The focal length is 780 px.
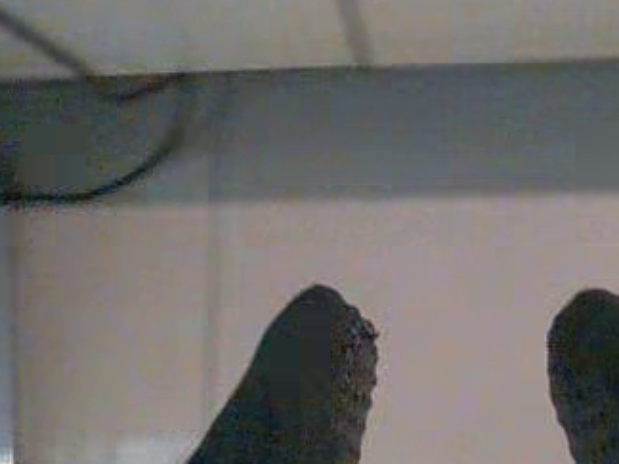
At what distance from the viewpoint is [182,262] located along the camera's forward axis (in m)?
0.713

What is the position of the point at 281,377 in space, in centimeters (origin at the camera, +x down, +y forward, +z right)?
(1.5, 7.8, -0.3)

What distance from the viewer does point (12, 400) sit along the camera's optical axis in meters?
0.698

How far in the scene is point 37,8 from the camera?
1.981 feet

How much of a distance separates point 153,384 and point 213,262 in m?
0.119

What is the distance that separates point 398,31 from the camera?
622mm

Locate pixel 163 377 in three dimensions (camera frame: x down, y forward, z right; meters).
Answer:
(0.128, 0.686, -0.126)

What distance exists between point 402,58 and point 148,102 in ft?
0.796

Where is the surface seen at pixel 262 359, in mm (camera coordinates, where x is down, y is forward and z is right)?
(14, 84, -5)

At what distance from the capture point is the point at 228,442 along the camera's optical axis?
0.234 ft

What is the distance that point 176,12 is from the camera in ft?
1.995

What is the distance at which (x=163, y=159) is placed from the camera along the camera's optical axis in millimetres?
738

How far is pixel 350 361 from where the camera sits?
87 mm

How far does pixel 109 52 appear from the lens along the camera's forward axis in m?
0.677
